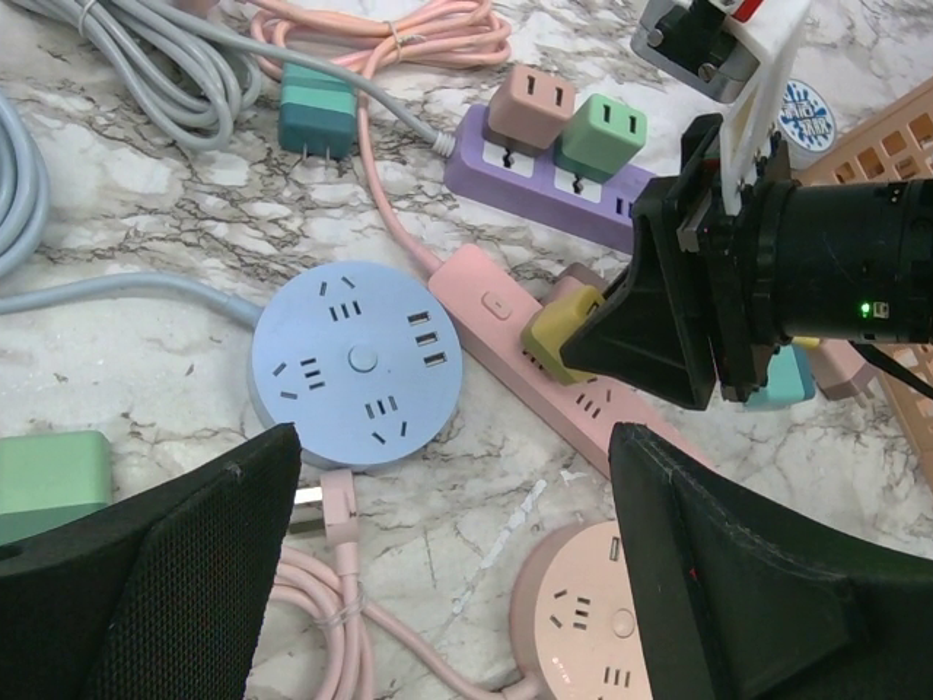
Along the tool axis, the purple power strip @ (516, 183) sits beyond the tool tip by twenty-five centimetres.
Between the green plug cube @ (601, 142) and the blue round socket hub @ (357, 350), the end effector is closest to the blue round socket hub.
Horizontally, the purple power strip @ (516, 183) is offset from the gripper to the right.
